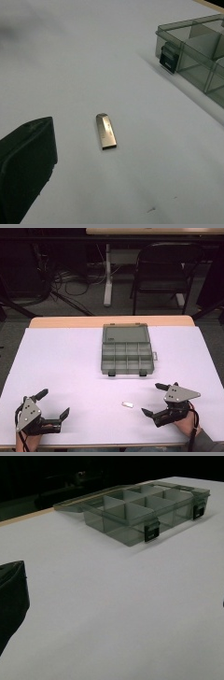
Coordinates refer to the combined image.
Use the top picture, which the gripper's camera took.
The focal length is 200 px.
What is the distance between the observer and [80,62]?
26.6cm

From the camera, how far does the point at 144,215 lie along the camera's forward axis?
13.2 cm

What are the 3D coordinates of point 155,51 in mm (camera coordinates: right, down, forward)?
(60, -82, 272)

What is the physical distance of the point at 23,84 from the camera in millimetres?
234

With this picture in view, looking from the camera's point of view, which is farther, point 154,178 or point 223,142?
point 223,142

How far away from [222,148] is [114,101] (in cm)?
11.3

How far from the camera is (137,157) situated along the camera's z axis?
0.16 m

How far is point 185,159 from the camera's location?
16.1 cm

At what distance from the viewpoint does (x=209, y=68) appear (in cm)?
19.6

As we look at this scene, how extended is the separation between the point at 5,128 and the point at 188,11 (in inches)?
16.15

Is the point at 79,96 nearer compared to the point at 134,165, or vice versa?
the point at 134,165

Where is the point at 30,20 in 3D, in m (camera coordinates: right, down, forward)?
(-0.137, -0.156, 0.361)

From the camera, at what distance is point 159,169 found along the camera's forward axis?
0.508 feet

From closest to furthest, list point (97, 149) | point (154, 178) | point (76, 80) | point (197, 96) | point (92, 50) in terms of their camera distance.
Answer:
point (154, 178), point (97, 149), point (197, 96), point (76, 80), point (92, 50)

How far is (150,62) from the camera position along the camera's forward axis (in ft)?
0.88

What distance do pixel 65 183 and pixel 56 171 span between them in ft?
0.04

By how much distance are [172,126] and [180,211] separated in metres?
0.08

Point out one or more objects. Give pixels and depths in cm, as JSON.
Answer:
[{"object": "small metal USB stick", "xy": [105, 131], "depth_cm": 17.9}]
